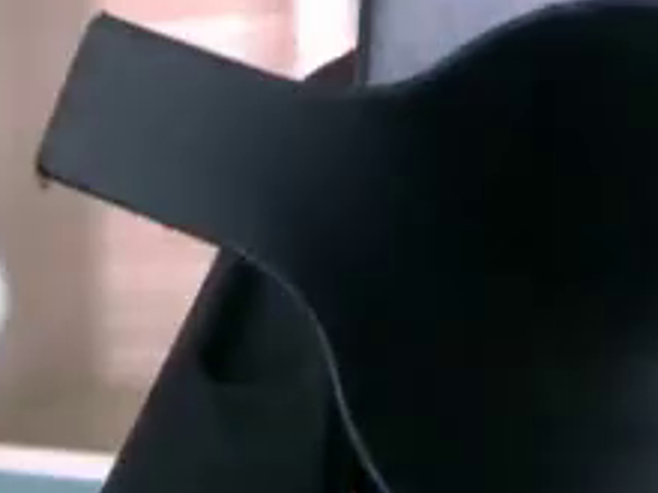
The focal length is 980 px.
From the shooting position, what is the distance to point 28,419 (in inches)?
26.62

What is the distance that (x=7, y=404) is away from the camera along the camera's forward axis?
663mm

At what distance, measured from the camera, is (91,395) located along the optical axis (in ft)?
2.365

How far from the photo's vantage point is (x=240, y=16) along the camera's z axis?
2.248 ft

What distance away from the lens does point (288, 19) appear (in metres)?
0.668

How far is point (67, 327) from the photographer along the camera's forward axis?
0.714 metres

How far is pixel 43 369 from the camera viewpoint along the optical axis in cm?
69.4

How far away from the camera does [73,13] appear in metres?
0.698

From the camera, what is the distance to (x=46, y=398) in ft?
2.282
